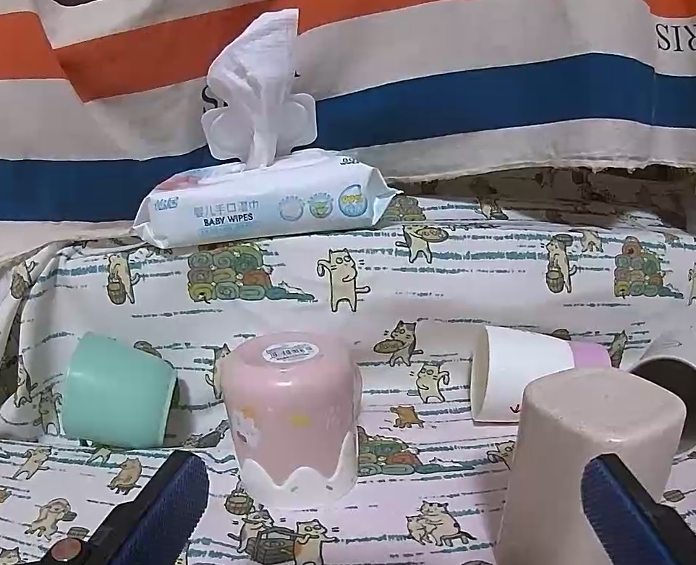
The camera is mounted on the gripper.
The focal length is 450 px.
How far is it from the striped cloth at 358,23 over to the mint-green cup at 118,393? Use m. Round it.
approximately 0.39 meters
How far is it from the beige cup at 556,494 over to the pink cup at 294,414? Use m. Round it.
approximately 0.14 meters
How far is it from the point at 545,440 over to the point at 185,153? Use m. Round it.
approximately 0.41 meters
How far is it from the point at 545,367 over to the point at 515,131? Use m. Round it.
approximately 0.24 meters
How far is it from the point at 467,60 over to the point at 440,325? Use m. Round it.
approximately 0.26 meters
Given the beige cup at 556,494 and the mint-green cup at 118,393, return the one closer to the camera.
the beige cup
